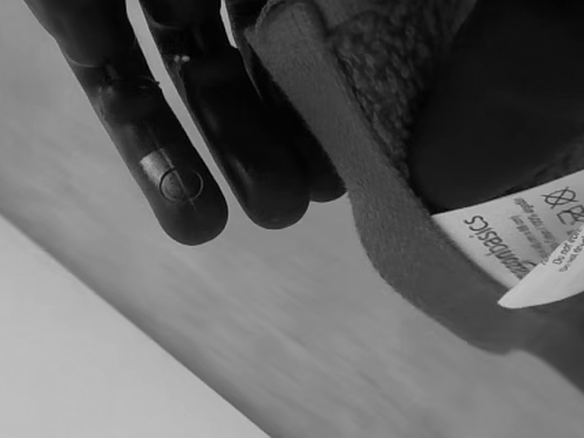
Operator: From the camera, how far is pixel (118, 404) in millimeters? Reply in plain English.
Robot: 623 millimetres, roughly.
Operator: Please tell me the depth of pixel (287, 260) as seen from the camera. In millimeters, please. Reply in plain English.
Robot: I'd estimate 630 millimetres.
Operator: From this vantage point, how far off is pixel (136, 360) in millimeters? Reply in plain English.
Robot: Pixel (136, 360) sits about 663 millimetres away.
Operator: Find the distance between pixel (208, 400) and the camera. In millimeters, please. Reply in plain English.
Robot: The depth is 640 millimetres.
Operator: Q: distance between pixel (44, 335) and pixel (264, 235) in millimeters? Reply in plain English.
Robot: Roughly 293 millimetres in a straight line.
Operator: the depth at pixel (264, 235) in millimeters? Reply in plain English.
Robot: Looks like 644 millimetres.
